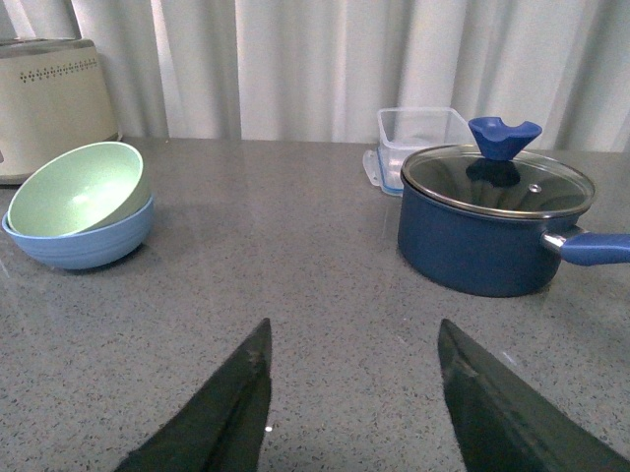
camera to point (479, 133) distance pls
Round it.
0.35m.
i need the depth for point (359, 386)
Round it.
0.27m.
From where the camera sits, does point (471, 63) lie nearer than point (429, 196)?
No.
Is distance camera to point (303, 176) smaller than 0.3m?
No.
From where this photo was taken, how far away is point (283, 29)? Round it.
0.68m.
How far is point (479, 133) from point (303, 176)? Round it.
0.30m.
